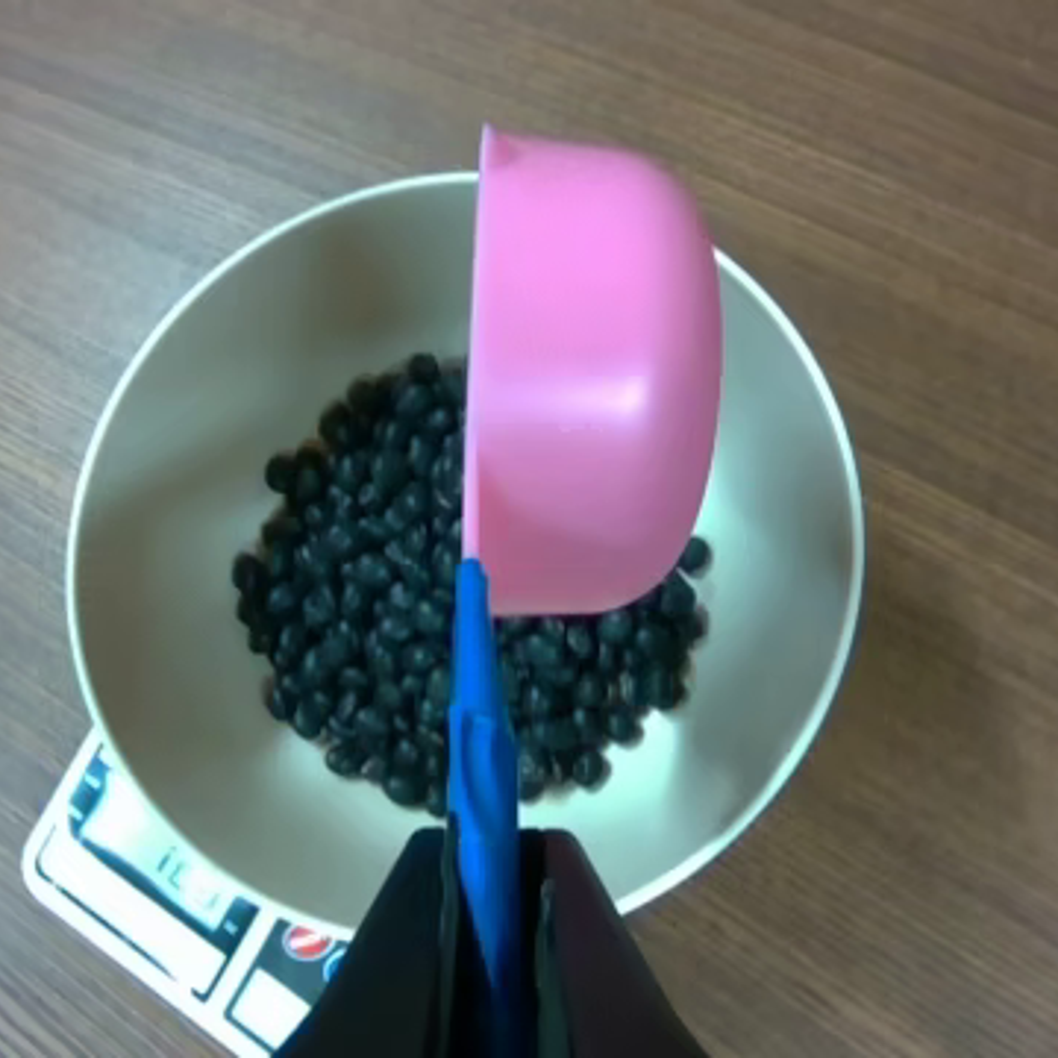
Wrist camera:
Would the bowl at pixel <336, 295> be cut away before the middle if you cropped the photo bit by bit from its right side?

no

Suppose the picture is shown in a mirror. Does the bowl at pixel <336, 295> then appear on the left?

no

